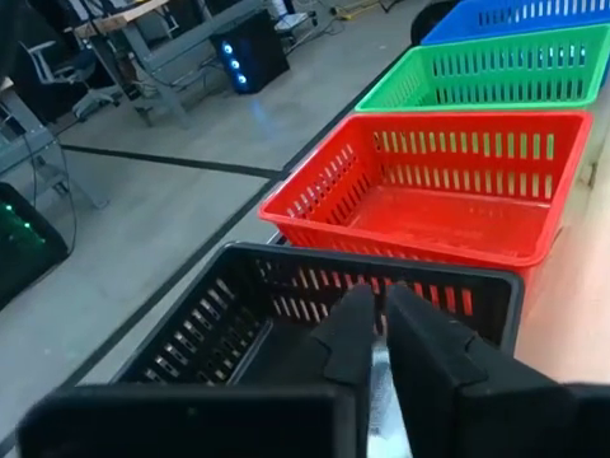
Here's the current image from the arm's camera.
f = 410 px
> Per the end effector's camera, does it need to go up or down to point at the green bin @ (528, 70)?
Up.
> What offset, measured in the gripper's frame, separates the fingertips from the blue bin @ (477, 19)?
4.9 in right, 4.6 in up and 14.4 in forward.
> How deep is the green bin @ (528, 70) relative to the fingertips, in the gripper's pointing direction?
9.6 in.
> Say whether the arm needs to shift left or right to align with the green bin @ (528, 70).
Right.
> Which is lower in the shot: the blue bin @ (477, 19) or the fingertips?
The fingertips.
